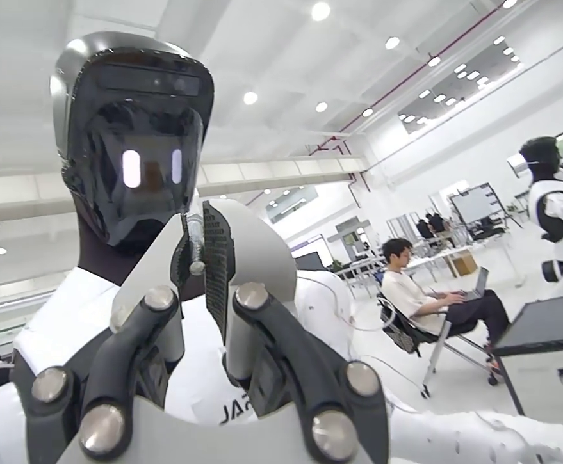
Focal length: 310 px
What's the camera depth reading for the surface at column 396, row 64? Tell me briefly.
Roughly 635cm from the viewpoint.
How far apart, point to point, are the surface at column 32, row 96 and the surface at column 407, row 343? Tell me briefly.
Somewhere around 496cm.
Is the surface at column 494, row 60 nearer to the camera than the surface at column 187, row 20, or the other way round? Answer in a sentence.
The surface at column 187, row 20 is nearer the lens.
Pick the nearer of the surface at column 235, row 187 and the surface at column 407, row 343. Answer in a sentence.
The surface at column 407, row 343 is nearer the lens.
